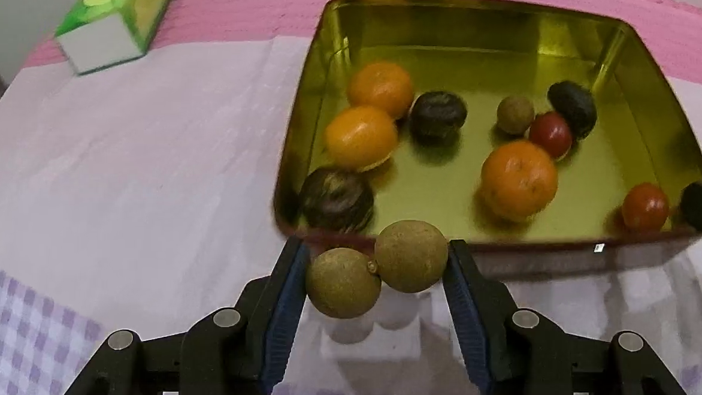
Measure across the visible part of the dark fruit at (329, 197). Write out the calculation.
Real size ≈ 3.7 cm
Opposite edges: (300, 193), (372, 205)
Apparent size = sqrt((372 - 300)^2 + (205 - 193)^2) = 73 px
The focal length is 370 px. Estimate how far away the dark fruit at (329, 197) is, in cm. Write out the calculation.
Distance from the camera = focal length * real size / apparent size = 370 * 3.7 / 73 = 18.8 cm
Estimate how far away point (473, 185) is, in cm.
21.0
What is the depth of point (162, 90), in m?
0.271
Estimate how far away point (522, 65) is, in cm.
26.5
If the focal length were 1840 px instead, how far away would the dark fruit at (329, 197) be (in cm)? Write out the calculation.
Distance from the camera = focal length * real size / apparent size = 1840 * 3.7 / 73 = 93.3 cm
